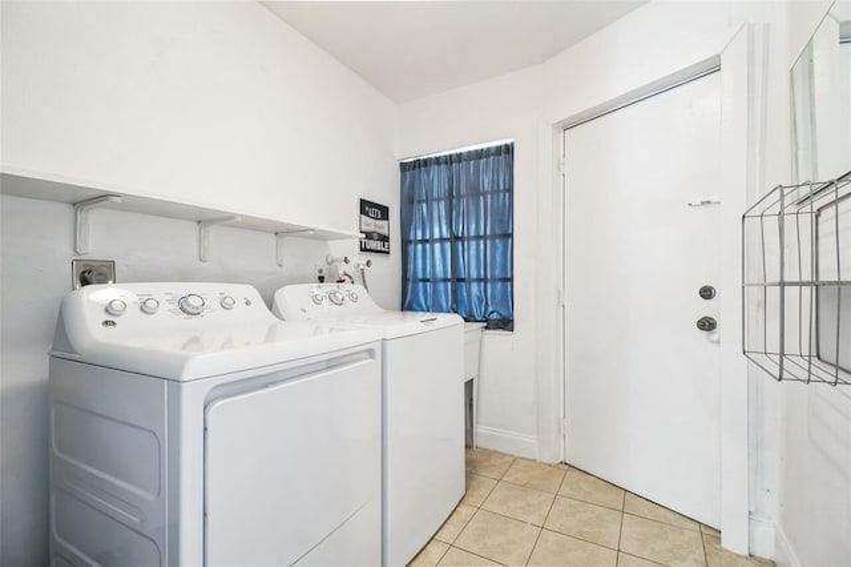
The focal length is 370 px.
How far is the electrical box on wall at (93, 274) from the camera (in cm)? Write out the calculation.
Edges: (71, 273), (115, 273)
Real size ≈ 15.3 cm
Size in the image = 115 - 71 = 44 px
Depth = focal length · real size / size in the image = 370 · 15.3 / 44 = 128.7 cm
